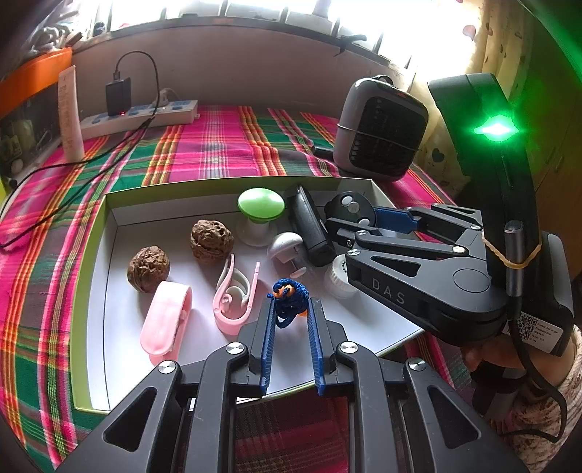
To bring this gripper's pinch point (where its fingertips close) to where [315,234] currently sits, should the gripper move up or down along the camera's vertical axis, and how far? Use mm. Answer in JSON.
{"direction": "up", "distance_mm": 43}

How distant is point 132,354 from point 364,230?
0.164 meters

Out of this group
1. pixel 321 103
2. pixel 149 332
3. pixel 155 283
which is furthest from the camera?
pixel 321 103

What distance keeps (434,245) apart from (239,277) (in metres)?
0.111

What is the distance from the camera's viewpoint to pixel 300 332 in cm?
13.0

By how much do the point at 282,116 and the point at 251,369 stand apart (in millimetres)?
445

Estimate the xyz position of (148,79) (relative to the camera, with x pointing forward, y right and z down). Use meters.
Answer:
(0.311, -0.311, -0.367)

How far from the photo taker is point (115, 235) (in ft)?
0.439

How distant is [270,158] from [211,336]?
0.214m

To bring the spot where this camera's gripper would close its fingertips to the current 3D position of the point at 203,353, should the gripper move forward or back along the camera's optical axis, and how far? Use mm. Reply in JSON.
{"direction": "back", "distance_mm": 23}

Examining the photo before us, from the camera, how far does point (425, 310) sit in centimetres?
7.3

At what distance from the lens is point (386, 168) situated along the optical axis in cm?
26.5

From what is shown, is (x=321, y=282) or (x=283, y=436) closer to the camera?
(x=283, y=436)

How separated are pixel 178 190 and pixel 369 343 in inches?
6.80

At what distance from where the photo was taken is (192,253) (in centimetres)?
14.8

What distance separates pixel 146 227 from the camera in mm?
151

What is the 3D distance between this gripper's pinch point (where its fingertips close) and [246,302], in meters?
0.027

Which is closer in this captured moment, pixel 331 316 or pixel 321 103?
pixel 331 316

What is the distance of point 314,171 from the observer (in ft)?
0.869

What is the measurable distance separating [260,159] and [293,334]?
8.08 inches

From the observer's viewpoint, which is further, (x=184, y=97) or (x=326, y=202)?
(x=184, y=97)

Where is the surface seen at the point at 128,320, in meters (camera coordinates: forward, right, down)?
(0.105, -0.098, 0.045)

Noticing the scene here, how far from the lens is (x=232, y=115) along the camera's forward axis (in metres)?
0.354

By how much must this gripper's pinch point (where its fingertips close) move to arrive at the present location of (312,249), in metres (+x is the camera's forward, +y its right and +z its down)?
(0.019, 0.015, -0.033)

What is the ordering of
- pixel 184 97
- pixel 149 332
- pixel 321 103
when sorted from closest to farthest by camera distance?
pixel 149 332
pixel 184 97
pixel 321 103

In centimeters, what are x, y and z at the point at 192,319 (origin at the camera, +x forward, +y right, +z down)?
(11.9, -5.8, 4.3)

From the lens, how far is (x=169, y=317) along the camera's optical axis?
9.4 cm
